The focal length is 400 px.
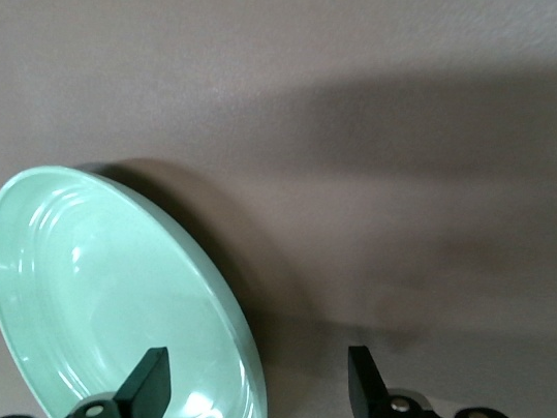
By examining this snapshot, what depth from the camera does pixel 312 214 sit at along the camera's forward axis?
147 mm

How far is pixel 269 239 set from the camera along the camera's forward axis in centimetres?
15.9

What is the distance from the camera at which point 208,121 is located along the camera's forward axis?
0.521 ft

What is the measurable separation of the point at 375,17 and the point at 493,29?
0.106ft

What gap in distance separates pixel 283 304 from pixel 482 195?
3.44 inches

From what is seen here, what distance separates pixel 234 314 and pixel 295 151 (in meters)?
0.065

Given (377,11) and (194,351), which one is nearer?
(377,11)

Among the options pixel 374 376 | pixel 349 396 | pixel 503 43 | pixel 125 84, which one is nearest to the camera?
pixel 503 43

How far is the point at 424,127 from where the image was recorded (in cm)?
11.9

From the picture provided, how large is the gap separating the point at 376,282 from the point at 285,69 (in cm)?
8.0

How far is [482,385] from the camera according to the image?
0.432ft

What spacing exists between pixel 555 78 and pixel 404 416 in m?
0.095

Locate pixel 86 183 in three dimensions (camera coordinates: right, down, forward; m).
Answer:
(-0.091, -0.012, 0.191)

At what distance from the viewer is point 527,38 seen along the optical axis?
0.100m

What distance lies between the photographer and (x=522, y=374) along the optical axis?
0.124 m

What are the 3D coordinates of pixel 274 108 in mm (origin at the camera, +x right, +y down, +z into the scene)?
(-1, -36, 143)

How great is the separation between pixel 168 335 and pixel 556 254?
0.169 m

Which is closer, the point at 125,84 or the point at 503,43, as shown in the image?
the point at 503,43

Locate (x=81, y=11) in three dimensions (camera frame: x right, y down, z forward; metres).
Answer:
(-0.087, -0.087, 0.178)

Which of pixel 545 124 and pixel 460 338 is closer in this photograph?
pixel 545 124

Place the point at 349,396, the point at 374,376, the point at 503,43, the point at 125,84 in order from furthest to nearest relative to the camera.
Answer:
the point at 125,84, the point at 349,396, the point at 374,376, the point at 503,43

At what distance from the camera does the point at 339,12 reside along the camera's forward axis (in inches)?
4.81

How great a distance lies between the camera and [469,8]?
10.5 cm
